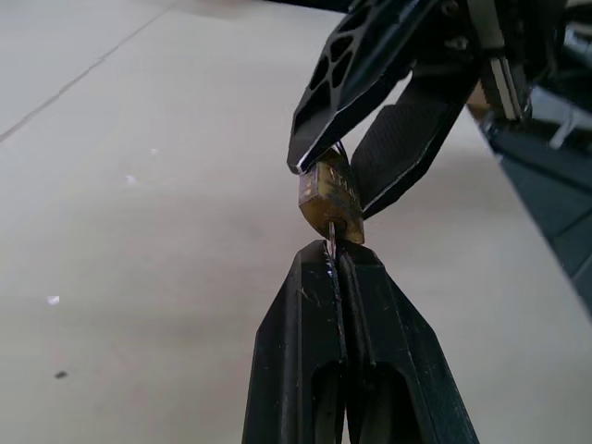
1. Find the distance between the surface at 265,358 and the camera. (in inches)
About 2.4 in.
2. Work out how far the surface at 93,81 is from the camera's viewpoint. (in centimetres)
About 33.5 cm.
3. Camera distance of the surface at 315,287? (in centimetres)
About 7.2 cm.
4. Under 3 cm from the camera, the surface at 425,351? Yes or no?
No.
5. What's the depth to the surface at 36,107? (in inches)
About 11.5 in.
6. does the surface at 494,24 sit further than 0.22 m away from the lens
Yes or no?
No.
